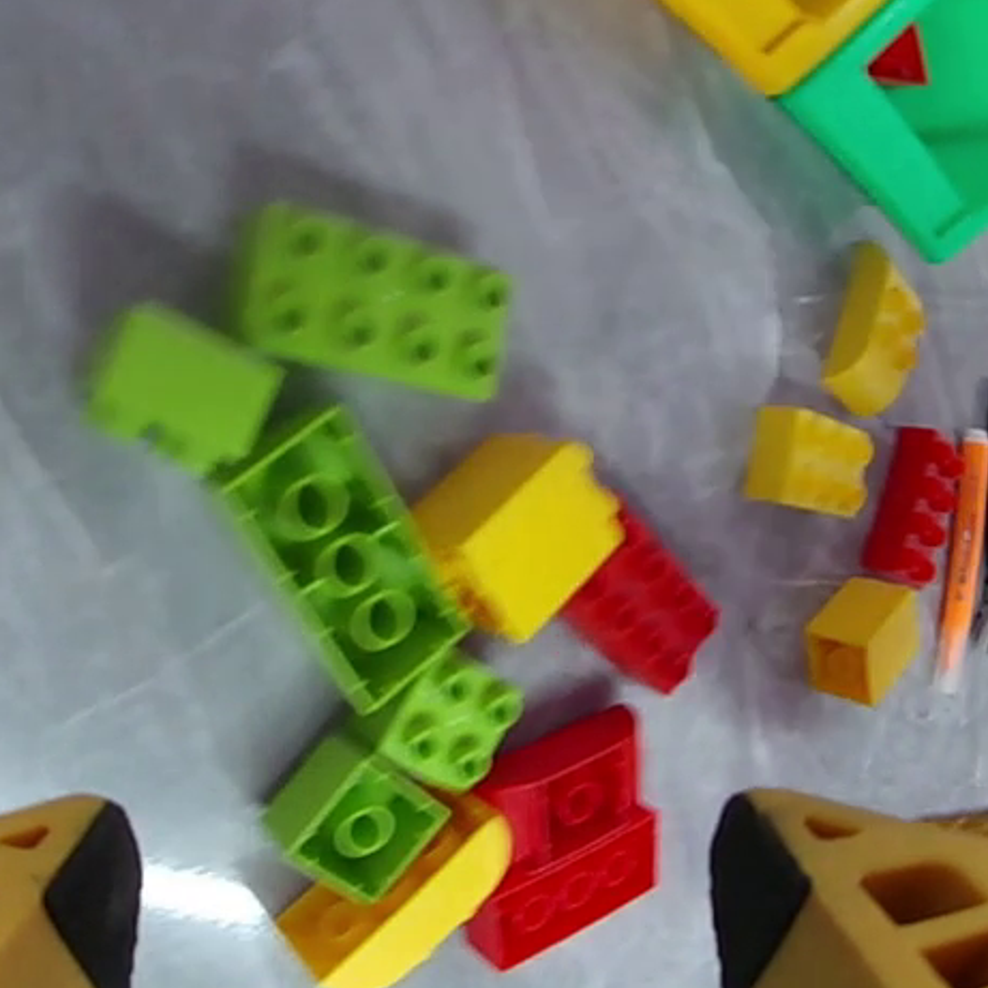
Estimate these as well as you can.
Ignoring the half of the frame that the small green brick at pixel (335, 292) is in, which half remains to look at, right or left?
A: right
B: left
A: right
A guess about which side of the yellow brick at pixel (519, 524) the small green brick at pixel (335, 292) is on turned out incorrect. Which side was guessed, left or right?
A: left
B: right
B: right
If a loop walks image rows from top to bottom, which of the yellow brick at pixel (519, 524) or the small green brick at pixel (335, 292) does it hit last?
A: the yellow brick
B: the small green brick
A: the yellow brick
